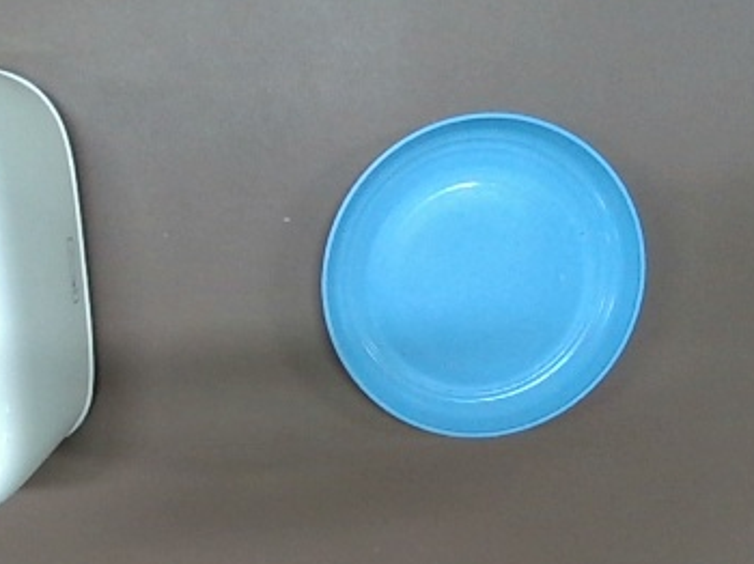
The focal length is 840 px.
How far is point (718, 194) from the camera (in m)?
0.518
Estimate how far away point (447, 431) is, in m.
0.536
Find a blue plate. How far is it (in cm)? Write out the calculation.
Pixel: (485, 250)
Endpoints: (366, 392), (601, 157)
Apparent span = sqrt((601 - 366)**2 + (392 - 157)**2) = 332 px
True span ~ 19.8 cm
Distance from the camera = focal length * true span / apparent span = 840 * 19.8 / 332 = 50.1 cm
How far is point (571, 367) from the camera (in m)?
0.535
